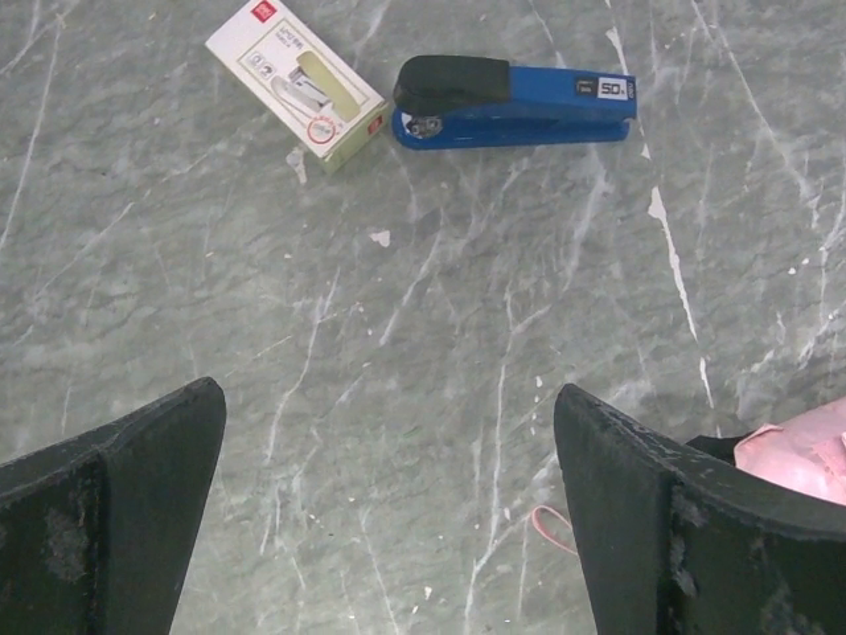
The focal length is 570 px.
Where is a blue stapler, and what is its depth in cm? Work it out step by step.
Location: (476, 102)
Edge pixels: (395, 102), (636, 102)
Size in the image = 636 - 395 = 241 px
True size ≈ 14.5 cm
Depth = focal length × true size / size in the image = 570 × 14.5 / 241 = 34.3 cm
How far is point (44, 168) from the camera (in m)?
0.398
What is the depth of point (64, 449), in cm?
9.4
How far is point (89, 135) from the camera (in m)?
0.399
